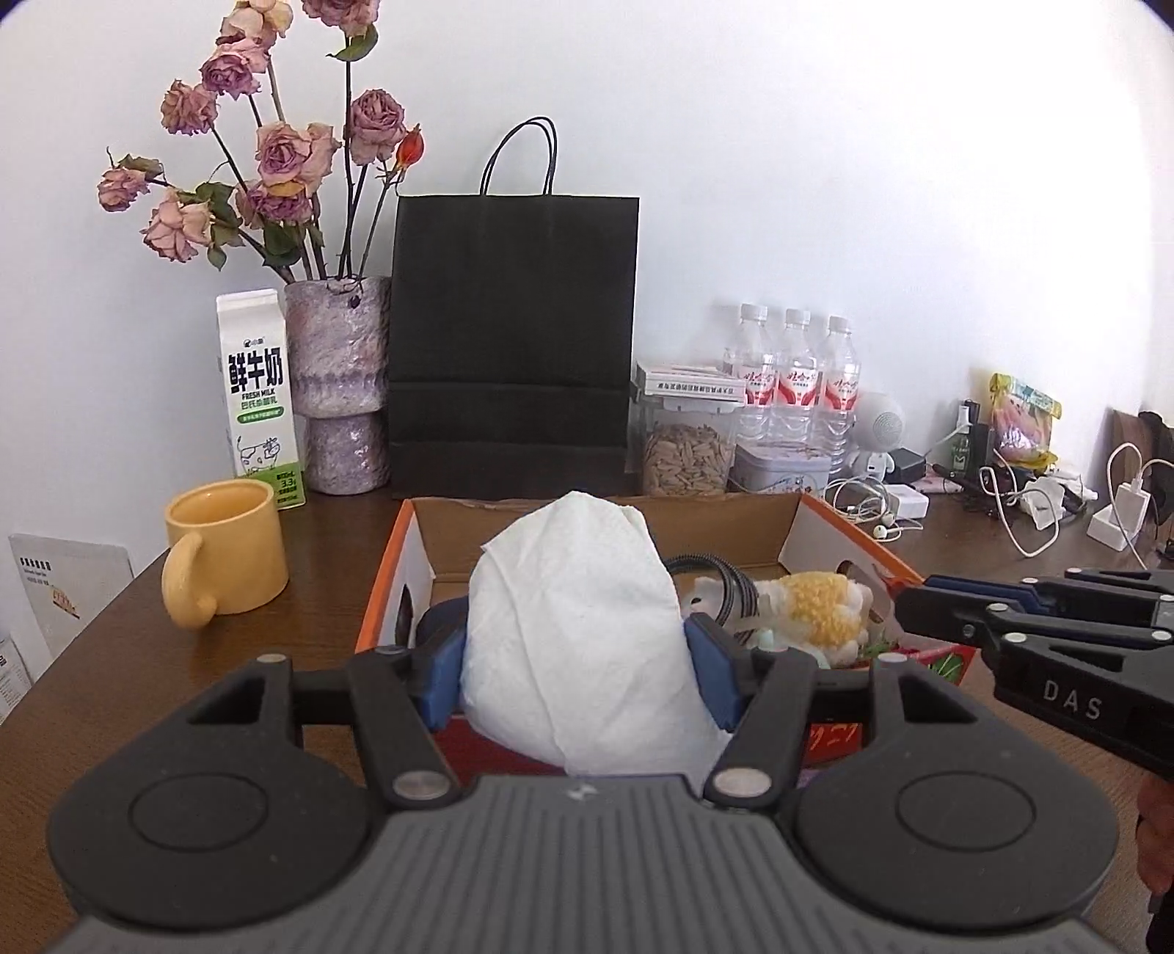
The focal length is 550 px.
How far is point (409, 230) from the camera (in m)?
0.50
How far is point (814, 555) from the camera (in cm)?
42.0
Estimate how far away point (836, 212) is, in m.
0.61
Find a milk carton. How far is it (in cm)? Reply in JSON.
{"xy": [257, 395], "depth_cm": 47.9}
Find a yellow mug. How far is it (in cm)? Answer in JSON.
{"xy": [228, 558], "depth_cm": 33.1}
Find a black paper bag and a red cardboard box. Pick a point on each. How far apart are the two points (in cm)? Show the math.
Black paper bag: pixel (514, 344), depth ≈ 54.1 cm
Red cardboard box: pixel (382, 588), depth ≈ 27.3 cm
Gap in the image plane ≈ 20.3 cm
Depth gap = 54.1 - 27.3 = 26.8 cm
Straight-line distance = √(gap in the image plane² + depth gap²) = √(20.3² + 26.8²) = 33.6 cm
